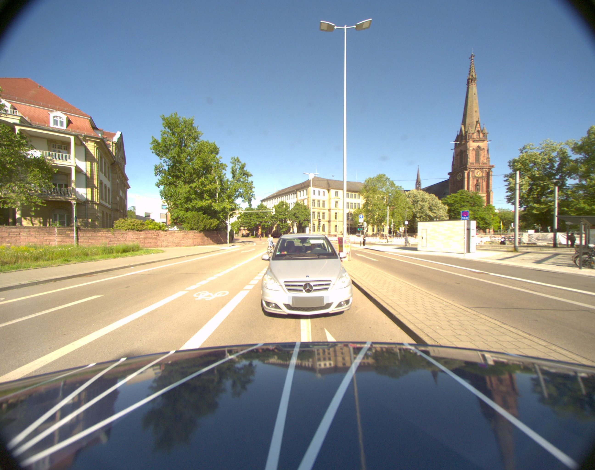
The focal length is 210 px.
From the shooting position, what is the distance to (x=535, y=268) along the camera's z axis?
10.3 meters

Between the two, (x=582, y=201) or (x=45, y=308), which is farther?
(x=582, y=201)

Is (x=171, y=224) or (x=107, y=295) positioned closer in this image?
(x=107, y=295)

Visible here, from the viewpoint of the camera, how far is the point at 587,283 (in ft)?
23.8

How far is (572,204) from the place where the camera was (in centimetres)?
3499

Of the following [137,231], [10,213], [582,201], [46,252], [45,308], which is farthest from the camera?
[582,201]

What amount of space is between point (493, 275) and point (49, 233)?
32679 mm

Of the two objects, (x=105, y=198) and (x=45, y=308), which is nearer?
(x=45, y=308)

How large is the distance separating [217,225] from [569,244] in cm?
4394

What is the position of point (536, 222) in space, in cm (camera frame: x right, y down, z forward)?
(4715, -285, 4145)

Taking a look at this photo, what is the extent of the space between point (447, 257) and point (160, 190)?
39.4 meters

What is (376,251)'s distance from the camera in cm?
2080

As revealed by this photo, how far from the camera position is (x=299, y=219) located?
66945mm

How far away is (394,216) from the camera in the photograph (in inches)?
2463

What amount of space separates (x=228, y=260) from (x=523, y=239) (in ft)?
143

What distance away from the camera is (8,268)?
958cm

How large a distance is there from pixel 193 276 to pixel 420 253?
17991 mm

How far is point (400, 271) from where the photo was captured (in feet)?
31.0

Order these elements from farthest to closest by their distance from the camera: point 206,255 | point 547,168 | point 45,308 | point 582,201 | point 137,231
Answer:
point 547,168
point 582,201
point 137,231
point 206,255
point 45,308

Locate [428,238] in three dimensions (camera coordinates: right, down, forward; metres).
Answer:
(11.99, 0.13, 19.33)

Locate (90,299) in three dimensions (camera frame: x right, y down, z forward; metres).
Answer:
(-5.97, 1.78, 5.98)

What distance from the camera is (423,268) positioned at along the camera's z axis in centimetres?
1058

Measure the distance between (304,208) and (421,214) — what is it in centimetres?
3619
